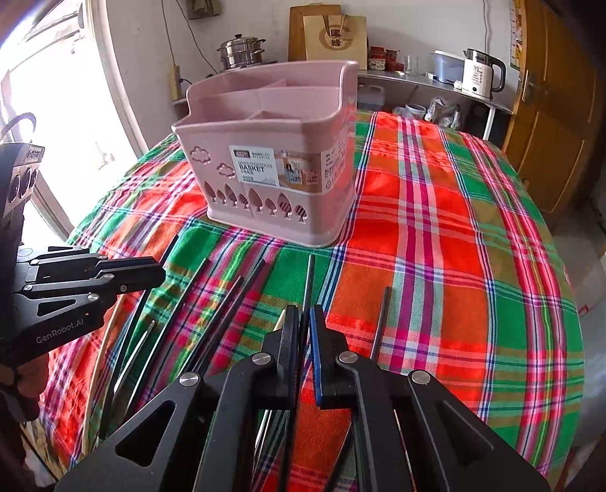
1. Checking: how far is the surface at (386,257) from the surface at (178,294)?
It comes to 17.8cm.
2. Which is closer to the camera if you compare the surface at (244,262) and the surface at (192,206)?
The closer one is the surface at (244,262).
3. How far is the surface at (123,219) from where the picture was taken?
It's 26.3cm away.
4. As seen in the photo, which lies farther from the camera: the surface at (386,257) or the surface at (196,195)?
The surface at (196,195), by depth.
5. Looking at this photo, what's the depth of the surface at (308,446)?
10.5cm, roughly.
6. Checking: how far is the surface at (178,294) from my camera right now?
Depth: 18.2cm.
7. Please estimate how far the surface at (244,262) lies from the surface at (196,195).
Straight line: 13.4cm.
